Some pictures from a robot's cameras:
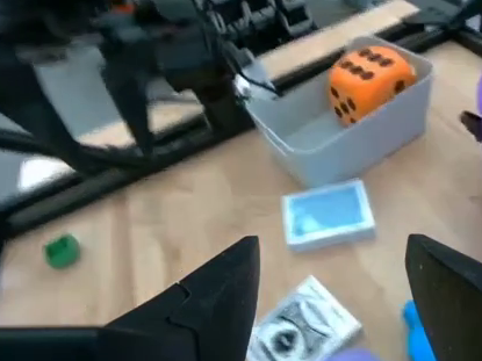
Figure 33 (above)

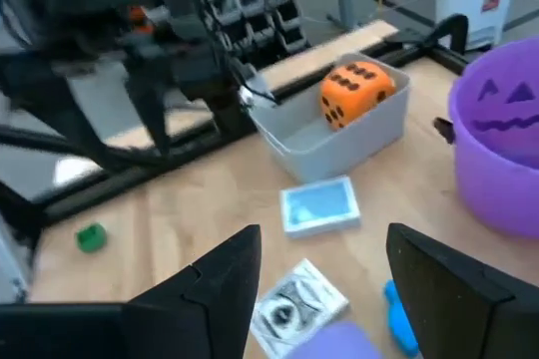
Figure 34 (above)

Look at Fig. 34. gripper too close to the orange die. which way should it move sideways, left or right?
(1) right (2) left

(2) left

